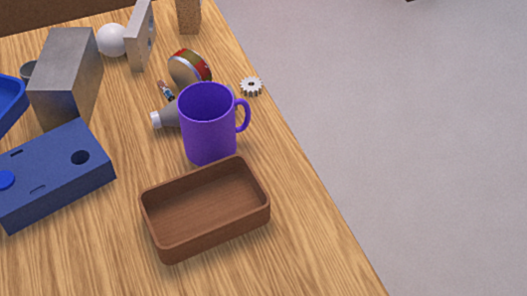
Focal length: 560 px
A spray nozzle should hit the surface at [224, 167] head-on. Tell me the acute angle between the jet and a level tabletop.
approximately 0 deg
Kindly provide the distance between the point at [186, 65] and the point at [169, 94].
approximately 75 mm
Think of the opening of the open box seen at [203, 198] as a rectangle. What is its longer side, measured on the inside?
approximately 168 mm
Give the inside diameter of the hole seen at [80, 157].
approximately 30 mm
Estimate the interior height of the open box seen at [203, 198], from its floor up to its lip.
approximately 41 mm
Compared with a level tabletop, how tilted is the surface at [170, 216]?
approximately 0 deg
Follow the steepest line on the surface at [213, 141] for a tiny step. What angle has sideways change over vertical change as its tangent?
approximately 0 deg
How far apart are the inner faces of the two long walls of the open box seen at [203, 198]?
approximately 102 mm
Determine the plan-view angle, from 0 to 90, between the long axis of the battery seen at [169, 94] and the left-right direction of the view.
approximately 59 deg
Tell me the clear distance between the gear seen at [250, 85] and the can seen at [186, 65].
approximately 52 mm
